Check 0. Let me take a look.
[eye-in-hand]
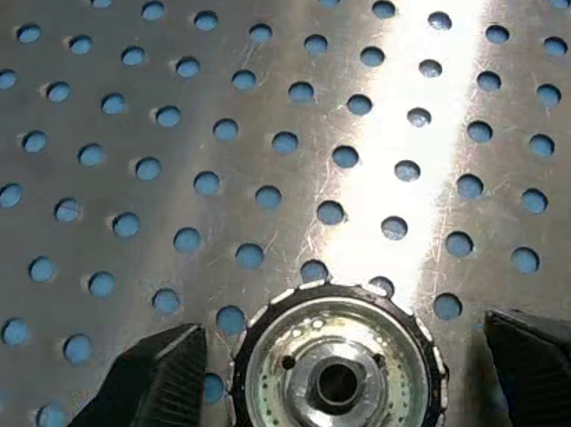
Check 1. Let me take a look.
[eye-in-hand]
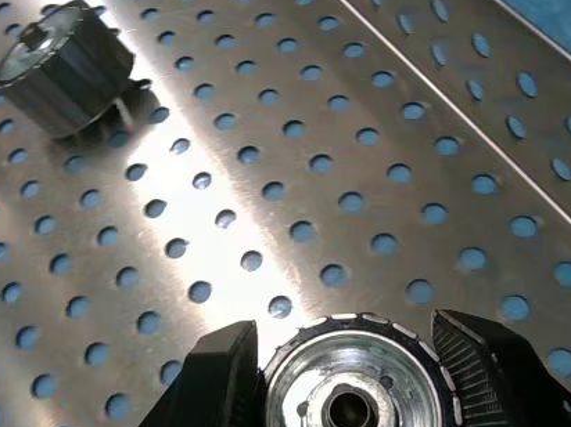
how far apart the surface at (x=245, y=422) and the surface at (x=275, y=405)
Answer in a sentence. Measured in 3D, the distance from the surface at (x=245, y=422) to the surface at (x=275, y=405) is 1.3 cm.
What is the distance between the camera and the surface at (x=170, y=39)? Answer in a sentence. In camera coordinates, the surface at (x=170, y=39) has a depth of 19.6 cm.
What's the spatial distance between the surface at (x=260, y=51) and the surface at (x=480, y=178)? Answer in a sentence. The direct distance between the surface at (x=260, y=51) and the surface at (x=480, y=178) works out to 8.3 cm.
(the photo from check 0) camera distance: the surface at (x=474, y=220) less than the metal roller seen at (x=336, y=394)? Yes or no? No
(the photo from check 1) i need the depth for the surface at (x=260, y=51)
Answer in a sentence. The surface at (x=260, y=51) sits 18.3 cm from the camera.
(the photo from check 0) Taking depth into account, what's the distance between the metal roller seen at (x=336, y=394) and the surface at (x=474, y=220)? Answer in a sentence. The metal roller seen at (x=336, y=394) and the surface at (x=474, y=220) sit about 5.7 cm from each other.
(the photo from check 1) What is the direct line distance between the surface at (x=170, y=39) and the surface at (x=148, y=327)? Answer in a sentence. Measured point to point, the surface at (x=170, y=39) and the surface at (x=148, y=327) are 10.6 cm apart.
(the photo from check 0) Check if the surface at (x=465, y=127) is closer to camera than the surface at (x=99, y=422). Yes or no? No
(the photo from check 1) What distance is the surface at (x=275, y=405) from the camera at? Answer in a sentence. From where the picture was taken, the surface at (x=275, y=405) is about 9.7 cm away.
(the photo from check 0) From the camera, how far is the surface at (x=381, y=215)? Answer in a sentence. The camera sees the surface at (x=381, y=215) at a depth of 12.7 cm.
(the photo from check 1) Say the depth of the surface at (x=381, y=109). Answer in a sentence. The camera is separated from the surface at (x=381, y=109) by 16.1 cm.
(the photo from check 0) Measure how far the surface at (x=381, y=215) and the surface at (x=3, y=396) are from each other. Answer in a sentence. The surface at (x=3, y=396) lies at a distance from the surface at (x=381, y=215) of about 9.1 cm.
